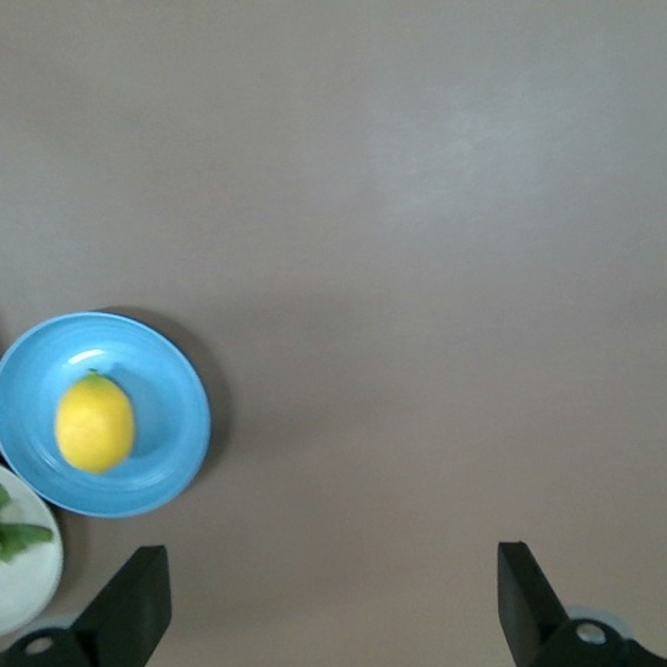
Must the lemon travel right to line up horizontally with the gripper, which stays where it is? yes
Need to move the gripper toward the blue plate at pixel (74, 345) — which way sideways should it go? left
Should the gripper go up or down in the frame to retreat from the blue plate at pixel (74, 345)? down
